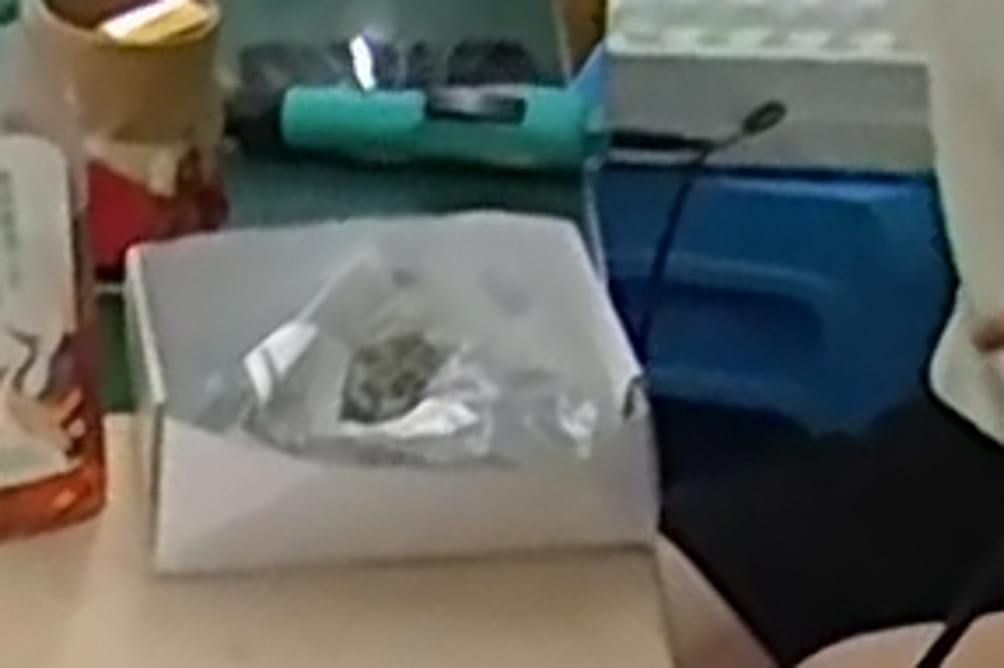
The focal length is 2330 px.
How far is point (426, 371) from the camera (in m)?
0.882
